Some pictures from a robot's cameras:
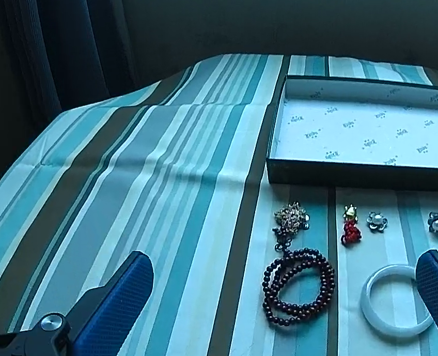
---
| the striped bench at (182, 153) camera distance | 416 mm. |
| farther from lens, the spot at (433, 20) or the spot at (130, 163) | The spot at (433, 20). |
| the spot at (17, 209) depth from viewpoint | 381 mm. |
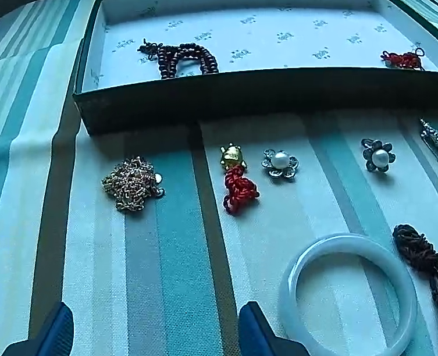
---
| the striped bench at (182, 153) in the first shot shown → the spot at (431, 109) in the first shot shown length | 389 mm. |
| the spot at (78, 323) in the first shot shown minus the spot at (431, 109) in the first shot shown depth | -337 mm. |
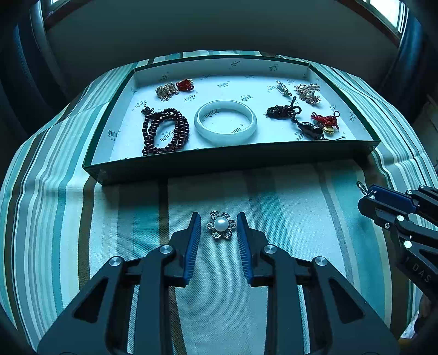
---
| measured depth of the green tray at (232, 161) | 137 mm. |
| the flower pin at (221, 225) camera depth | 120 mm. |
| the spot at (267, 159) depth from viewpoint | 141 mm. |
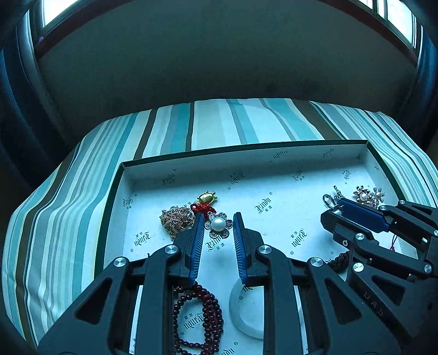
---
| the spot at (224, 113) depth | 276 mm. |
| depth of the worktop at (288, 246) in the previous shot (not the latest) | 117 mm. |
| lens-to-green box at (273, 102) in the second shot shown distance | 235 mm. |
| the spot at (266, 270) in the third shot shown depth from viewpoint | 66 mm. |
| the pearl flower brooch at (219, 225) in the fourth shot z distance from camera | 119 mm. |
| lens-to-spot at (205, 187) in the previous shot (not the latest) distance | 144 mm. |
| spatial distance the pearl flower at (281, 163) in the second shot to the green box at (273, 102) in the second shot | 52 mm. |
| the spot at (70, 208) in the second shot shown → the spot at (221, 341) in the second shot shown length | 113 mm. |
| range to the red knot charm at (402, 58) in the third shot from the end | 282 mm. |
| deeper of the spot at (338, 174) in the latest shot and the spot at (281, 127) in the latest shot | The spot at (281, 127) in the latest shot. |
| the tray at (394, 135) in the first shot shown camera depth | 382 mm. |
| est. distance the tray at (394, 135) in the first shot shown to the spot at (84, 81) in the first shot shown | 793 mm. |
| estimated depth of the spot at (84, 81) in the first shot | 820 mm. |
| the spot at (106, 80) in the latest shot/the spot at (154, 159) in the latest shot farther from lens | The spot at (106, 80) in the latest shot. |
